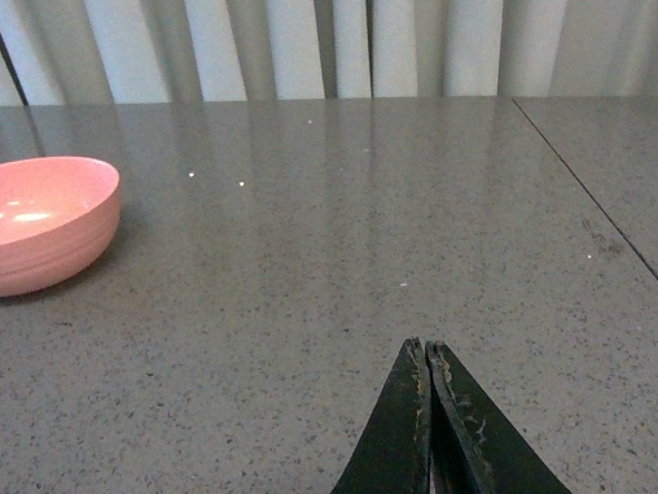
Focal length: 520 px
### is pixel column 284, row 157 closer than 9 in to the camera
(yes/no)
no

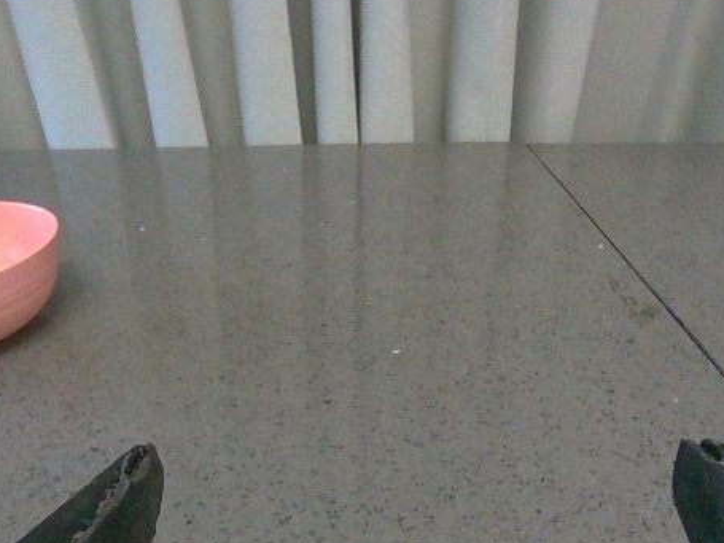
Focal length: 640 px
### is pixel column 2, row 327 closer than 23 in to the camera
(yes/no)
yes

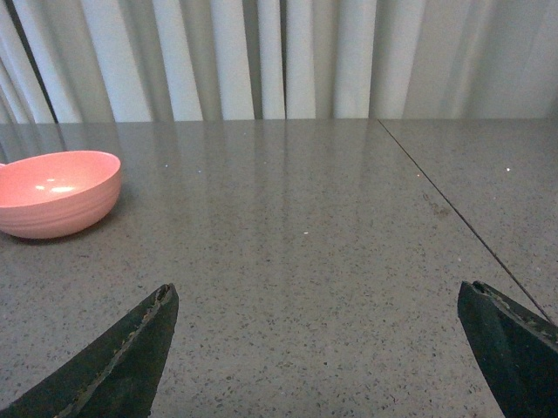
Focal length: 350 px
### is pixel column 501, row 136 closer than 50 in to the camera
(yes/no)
yes

